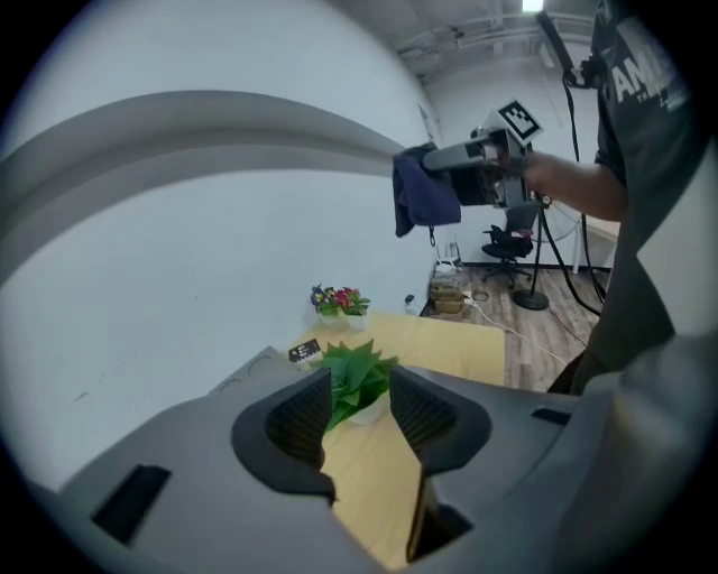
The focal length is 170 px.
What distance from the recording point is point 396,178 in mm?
219

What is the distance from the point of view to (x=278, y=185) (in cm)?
48.0

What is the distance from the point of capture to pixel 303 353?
20.07 inches

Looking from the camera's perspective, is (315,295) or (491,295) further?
(491,295)

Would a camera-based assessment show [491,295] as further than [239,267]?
Yes

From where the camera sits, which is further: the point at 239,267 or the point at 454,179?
the point at 239,267

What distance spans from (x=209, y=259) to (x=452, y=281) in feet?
5.890

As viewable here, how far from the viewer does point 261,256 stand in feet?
1.533

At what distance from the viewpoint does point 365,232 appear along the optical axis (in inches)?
34.09

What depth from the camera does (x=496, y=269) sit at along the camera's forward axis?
6.428 feet

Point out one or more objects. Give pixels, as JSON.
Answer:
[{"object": "plant", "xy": [357, 376]}]

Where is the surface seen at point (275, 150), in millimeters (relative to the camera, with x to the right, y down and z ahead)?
(-282, -460, 446)

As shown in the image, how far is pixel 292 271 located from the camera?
555 millimetres

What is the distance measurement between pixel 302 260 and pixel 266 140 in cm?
44.0

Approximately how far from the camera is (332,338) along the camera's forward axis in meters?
0.568

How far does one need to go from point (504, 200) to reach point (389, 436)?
0.440 metres

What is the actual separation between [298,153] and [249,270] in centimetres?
47.2

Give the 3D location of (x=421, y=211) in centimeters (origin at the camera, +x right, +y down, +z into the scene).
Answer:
(8.4, -10.1, 20.9)
